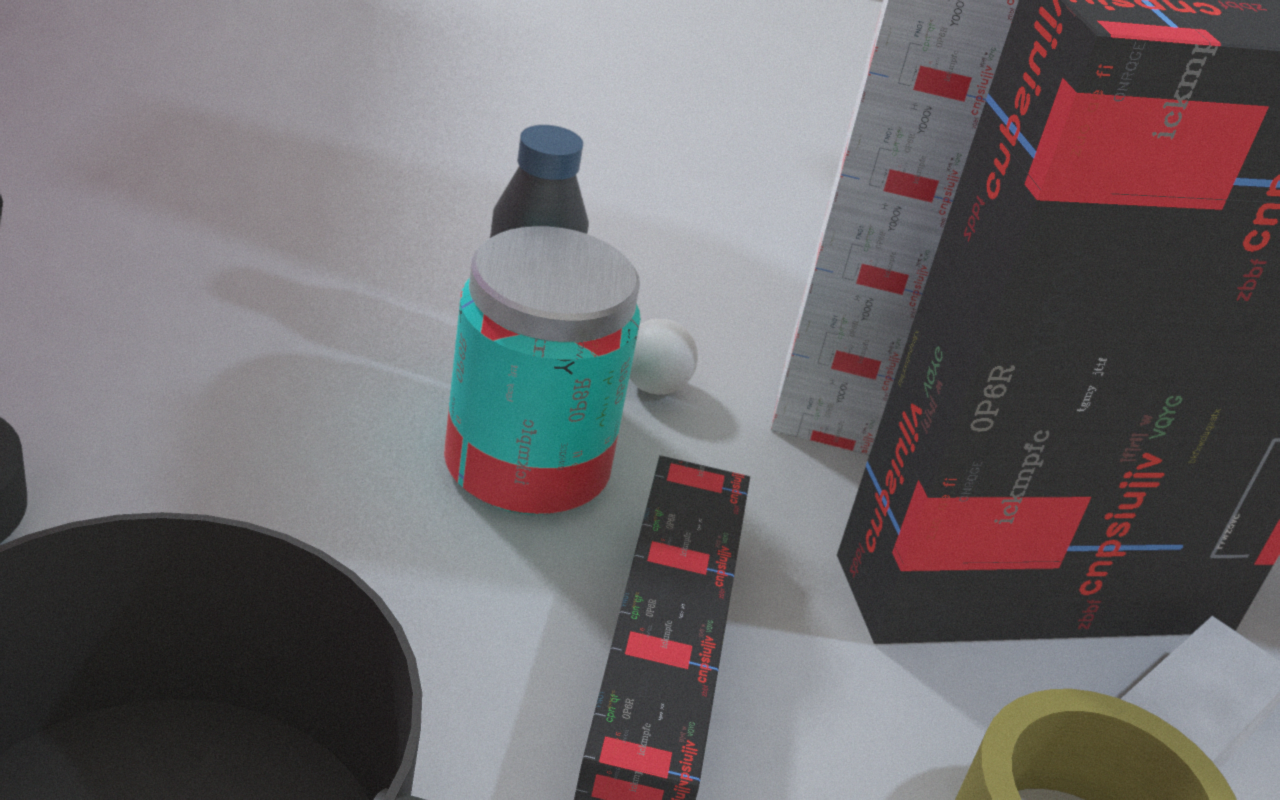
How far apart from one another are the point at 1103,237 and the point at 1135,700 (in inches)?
8.03

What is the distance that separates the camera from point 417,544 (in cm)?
65.3

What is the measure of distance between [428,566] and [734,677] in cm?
14.3

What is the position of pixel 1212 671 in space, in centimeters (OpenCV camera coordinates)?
(24.8, 11.7, 63.1)

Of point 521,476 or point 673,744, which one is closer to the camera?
point 673,744

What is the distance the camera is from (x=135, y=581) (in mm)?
520

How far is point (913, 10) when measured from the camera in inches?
24.59

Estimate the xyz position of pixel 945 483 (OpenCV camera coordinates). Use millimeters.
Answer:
(124, 34, 594)

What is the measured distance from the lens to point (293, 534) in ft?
2.12

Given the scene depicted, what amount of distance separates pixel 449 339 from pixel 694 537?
0.22 meters

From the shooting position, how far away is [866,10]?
4.202 ft

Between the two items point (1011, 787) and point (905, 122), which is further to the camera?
point (905, 122)

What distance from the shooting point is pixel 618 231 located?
90.4 cm

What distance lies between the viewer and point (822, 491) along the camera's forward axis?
731 mm

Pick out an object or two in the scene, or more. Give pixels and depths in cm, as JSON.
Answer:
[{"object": "ball", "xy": [663, 357], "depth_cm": 74.7}, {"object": "box", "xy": [667, 639], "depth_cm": 57.9}]

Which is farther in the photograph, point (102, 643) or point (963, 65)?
point (963, 65)

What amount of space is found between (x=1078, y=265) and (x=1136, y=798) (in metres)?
0.22

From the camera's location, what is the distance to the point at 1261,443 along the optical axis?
2.019 ft
